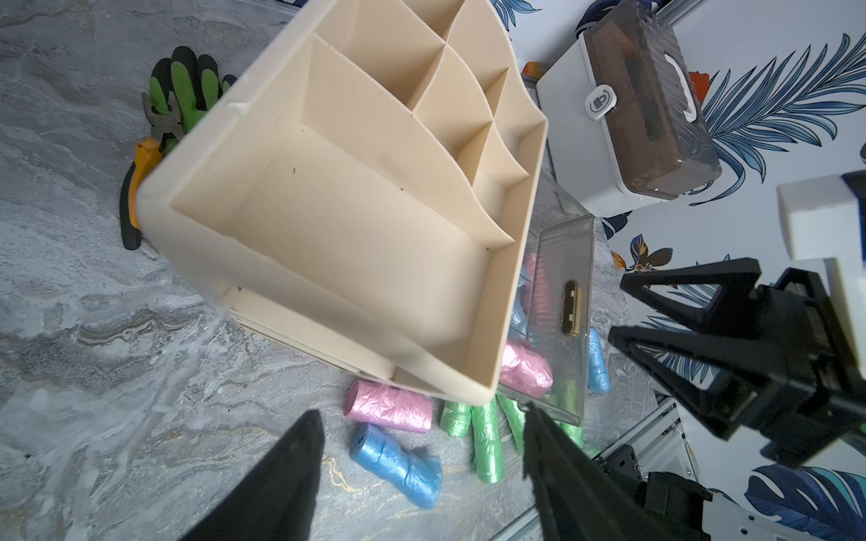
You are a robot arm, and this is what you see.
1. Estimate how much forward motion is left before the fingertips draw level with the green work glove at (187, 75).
approximately 32.3 cm
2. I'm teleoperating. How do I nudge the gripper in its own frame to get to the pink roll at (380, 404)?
5.3 cm left, 21.1 cm down and 17.5 cm forward
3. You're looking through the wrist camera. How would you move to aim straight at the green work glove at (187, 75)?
26.6 cm left and 10.3 cm up
